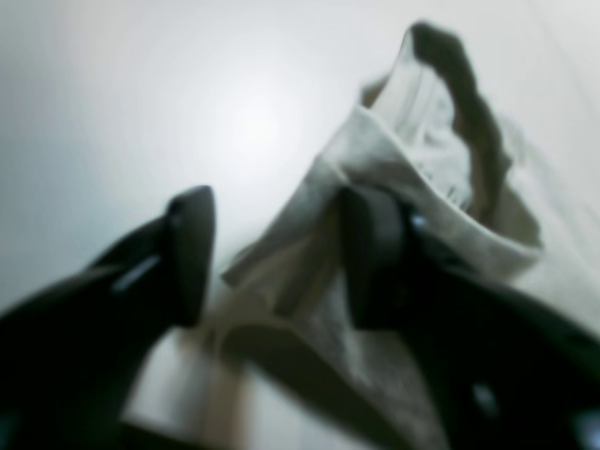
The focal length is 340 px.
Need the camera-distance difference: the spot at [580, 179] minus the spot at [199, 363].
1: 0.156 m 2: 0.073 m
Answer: 1
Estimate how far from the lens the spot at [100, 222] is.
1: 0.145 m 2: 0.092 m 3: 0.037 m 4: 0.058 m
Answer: 1
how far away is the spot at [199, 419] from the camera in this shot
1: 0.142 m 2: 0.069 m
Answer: 1
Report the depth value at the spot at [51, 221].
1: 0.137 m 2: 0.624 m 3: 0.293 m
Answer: 1
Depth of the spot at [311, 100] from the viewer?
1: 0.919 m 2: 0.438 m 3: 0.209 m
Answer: 3
